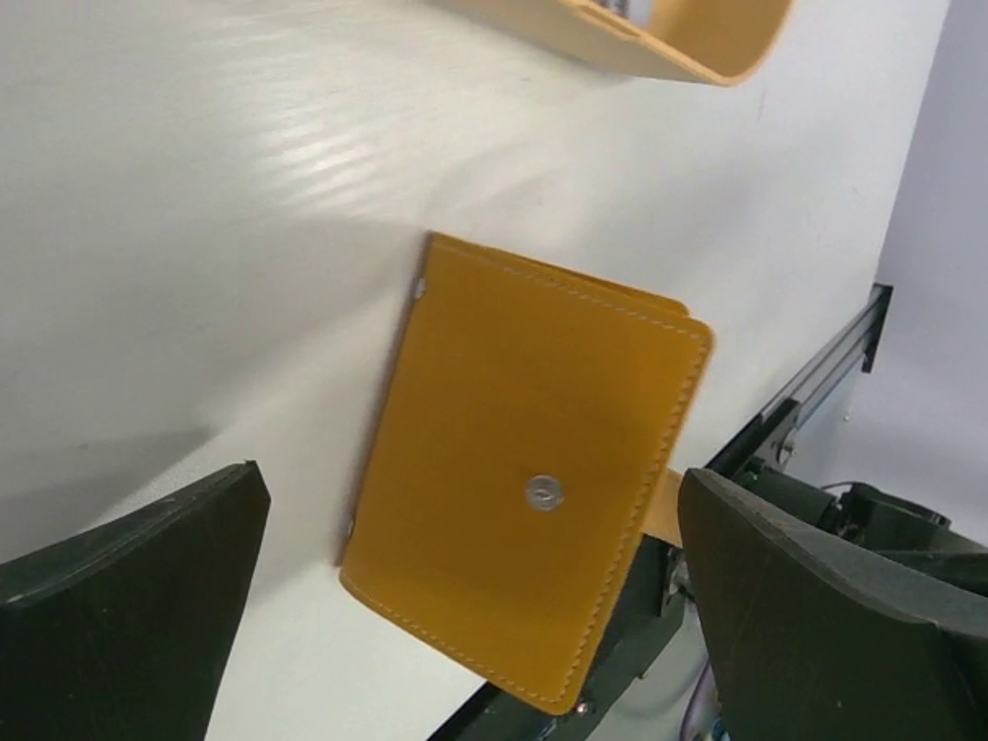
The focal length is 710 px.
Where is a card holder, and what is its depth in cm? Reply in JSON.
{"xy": [551, 359], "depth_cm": 17.6}
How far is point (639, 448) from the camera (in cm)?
16.7
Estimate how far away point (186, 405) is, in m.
0.156
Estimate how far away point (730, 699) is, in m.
0.116
